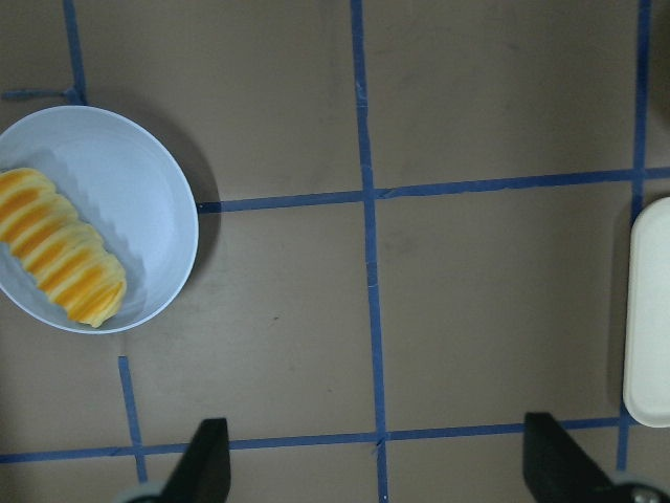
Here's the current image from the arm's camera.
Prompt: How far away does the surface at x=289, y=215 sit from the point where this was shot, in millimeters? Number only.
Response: 444

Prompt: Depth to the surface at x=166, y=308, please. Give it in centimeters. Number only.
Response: 46.6

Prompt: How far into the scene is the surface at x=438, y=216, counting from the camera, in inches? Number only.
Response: 17.4

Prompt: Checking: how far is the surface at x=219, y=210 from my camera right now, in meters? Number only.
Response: 0.445

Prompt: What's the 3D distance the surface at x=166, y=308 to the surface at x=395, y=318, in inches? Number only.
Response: 8.6

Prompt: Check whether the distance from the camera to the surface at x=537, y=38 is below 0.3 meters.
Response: No.

